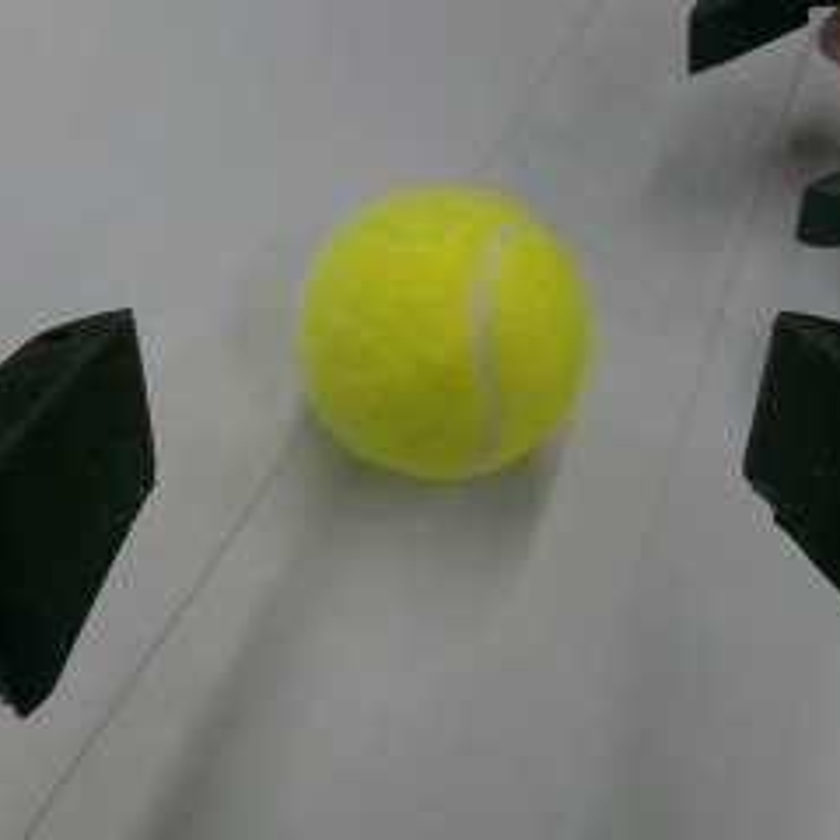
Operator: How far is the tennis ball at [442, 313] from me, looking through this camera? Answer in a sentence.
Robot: The tennis ball at [442, 313] is at a depth of 14.5 cm.
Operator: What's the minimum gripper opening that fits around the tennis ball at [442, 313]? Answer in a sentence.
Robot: The width of the tennis ball at [442, 313] is 6.2 cm.
